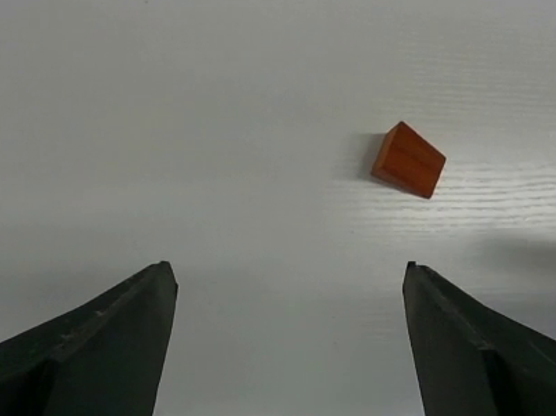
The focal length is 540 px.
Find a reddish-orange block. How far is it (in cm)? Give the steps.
Location: (408, 163)
Opposite edges: (399, 187), (421, 136)
Apparent size = sqrt((421 - 399)**2 + (187 - 136)**2) = 56 px
Actual size ~ 3.3 cm
Depth = focal length * actual size / apparent size = 540 * 3.3 / 56 = 31.8 cm
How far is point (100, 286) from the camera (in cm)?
33.1
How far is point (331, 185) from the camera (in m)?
0.34
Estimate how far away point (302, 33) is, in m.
0.34
